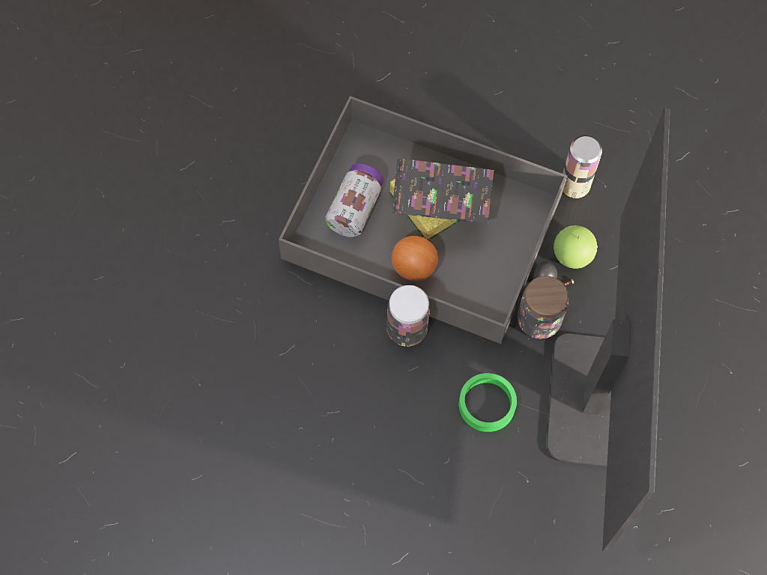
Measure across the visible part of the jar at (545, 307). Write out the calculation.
Physical span ≈ 7.1 cm
Opposite edges: (521, 301), (565, 313)
Apparent span = sqrt((565 - 521)^2 + (313 - 301)^2) = 46 px
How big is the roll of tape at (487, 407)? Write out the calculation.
Physical span ≈ 9.7 cm
Opposite edges: (487, 373), (487, 431)
Apparent span = 431 - 373 = 58 px
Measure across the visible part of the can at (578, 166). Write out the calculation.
Physical span ≈ 5.2 cm
Opposite edges: (565, 162), (595, 171)
Apparent span = sqrt((595 - 565)^2 + (171 - 162)^2) = 31 px
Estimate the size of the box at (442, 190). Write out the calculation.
Physical span ≈ 16.8 cm
Opposite edges: (395, 185), (491, 196)
Apparent span = sqrt((491 - 395)^2 + (196 - 185)^2) = 97 px
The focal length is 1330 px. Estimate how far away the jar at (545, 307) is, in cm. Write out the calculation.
Distance = focal length * physical span / apparent span = 1330 * 7.1 / 46 = 205.3 cm
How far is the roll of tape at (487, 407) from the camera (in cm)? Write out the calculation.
Distance = focal length * physical span / apparent span = 1330 * 9.7 / 58 = 222.4 cm
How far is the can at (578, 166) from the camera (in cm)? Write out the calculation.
Distance = focal length * physical span / apparent span = 1330 * 5.2 / 31 = 223.1 cm
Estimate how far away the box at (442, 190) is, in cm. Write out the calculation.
Distance = focal length * physical span / apparent span = 1330 * 16.8 / 97 = 230.4 cm
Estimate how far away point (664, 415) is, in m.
2.167
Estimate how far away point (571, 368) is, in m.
2.186
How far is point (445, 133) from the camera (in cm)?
228.6
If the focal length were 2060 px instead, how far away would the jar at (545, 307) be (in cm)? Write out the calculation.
Distance = focal length * physical span / apparent span = 2060 * 7.1 / 46 = 318.0 cm
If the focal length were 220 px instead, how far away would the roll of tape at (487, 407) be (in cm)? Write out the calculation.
Distance = focal length * physical span / apparent span = 220 * 9.7 / 58 = 36.8 cm
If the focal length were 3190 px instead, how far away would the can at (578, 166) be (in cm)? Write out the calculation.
Distance = focal length * physical span / apparent span = 3190 * 5.2 / 31 = 535.1 cm
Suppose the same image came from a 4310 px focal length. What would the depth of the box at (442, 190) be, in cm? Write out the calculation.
Distance = focal length * physical span / apparent span = 4310 * 16.8 / 97 = 746.5 cm
